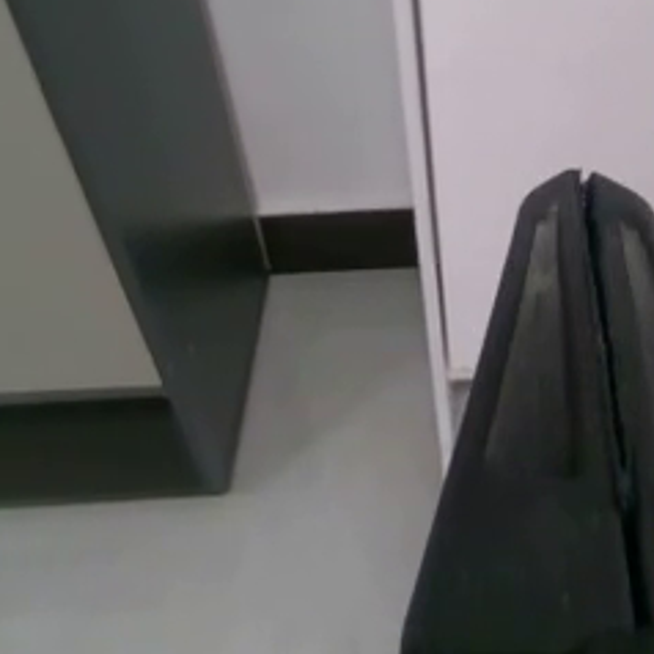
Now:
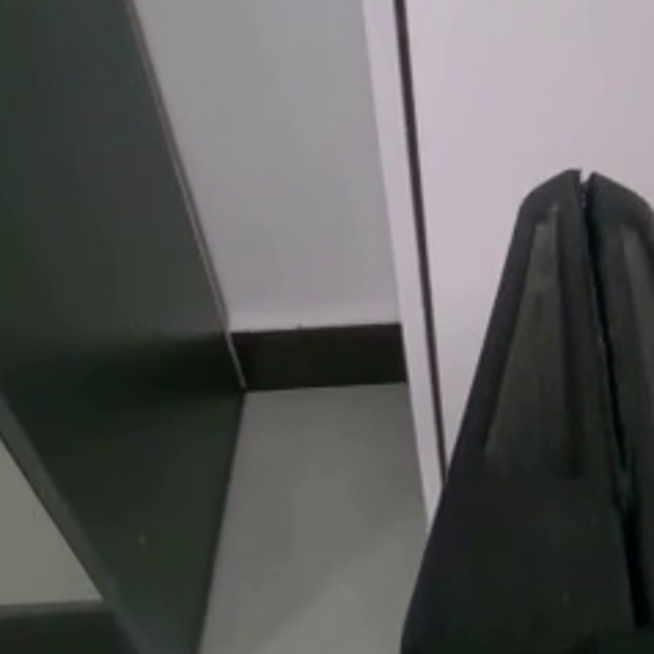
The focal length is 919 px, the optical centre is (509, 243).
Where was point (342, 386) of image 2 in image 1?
[358, 269]
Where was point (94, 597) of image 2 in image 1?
[158, 385]
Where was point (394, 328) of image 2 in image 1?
[406, 214]
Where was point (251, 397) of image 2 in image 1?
[275, 279]
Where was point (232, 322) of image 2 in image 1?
[259, 207]
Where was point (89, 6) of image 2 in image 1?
out of view
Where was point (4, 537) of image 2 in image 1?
[91, 318]
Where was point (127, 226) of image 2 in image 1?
[182, 92]
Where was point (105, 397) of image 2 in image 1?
[167, 220]
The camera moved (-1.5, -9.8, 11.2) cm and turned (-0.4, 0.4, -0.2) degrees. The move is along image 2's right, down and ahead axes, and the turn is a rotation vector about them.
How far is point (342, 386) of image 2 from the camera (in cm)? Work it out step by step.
Same point in image 1: (358, 269)
Lens distortion: small
With the camera's turn undone = (358, 269) rotated by (0.4, -0.4, 0.2) degrees = (351, 262)
Disparity in y = 262 - 386 = -124 px
Pixels from centre = 262 - 243 = 19 px
Depth = (focal length * move down - pixels from centre * move ahead) / disparity = (919 * (-9.8) - 19 * 11.2) / (-124) = (-9006.2 - 212.8) / (-124) = -9219 / (-124) = 74.3 cm
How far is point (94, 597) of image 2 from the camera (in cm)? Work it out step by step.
Same point in image 1: (158, 385)
Lens distortion: small
With the camera's turn undone = (158, 385) rotated by (0.4, -0.4, 0.2) degrees = (151, 378)
Disparity in y = 378 - 597 = -219 px
Pixels from centre = 378 - 243 = 135 px
Depth = (focal length * move down - pixels from centre * move ahead) / disparity = (919 * (-9.8) - 135 * 11.2) / (-219) = (-9006.2 - 1512) / (-219) = -10518.2 / (-219) = 48.0 cm
